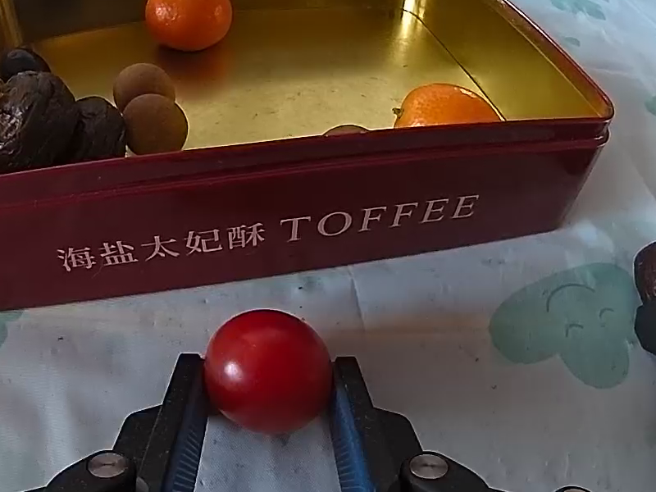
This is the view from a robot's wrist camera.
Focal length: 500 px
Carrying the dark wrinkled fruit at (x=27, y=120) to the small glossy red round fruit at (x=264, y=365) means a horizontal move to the right in the frame.
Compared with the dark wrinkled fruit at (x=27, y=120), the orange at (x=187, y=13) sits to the right in the photo.
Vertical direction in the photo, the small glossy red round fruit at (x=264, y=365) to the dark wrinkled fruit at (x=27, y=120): up.
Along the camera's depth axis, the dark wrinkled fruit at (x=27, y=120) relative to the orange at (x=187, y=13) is closer.
